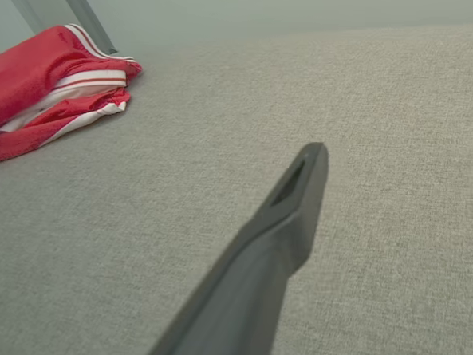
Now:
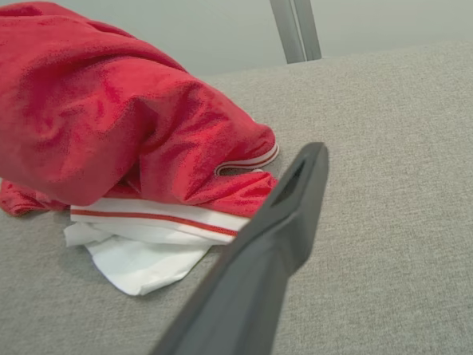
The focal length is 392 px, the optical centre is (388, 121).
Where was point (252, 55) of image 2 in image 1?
[445, 10]
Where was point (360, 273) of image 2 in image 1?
out of view
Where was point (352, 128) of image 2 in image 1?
out of view
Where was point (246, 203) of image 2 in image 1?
out of view
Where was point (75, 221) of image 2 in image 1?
hidden
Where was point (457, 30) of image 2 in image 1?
out of view
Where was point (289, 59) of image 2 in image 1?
out of view
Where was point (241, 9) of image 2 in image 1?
out of view
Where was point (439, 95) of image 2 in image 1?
out of view
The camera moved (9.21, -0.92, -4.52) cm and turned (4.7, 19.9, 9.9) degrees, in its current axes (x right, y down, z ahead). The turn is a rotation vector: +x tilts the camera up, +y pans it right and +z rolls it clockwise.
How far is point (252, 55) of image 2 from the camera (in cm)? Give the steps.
Same point in image 1: (445, 10)
Lens distortion: small
With the camera's turn undone = (445, 10) rotated by (-4.7, -19.9, -9.9) degrees = (291, 46)
Parallax in x = 291 - 252 = 39 px
Pixels from centre = 291 - 388 = -97 px
Depth = (focal length * move right - pixels from centre * move ahead) / parallax = (392 * 9.21 - (-97) * (-4.52)) / 39 = (3610.32 - 438.44) / 39 = 3171.88 / 39 = 81.3 cm
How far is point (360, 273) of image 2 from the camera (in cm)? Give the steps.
Same point in image 1: out of view, so can't triangulate
Depth ~ 24.2 cm
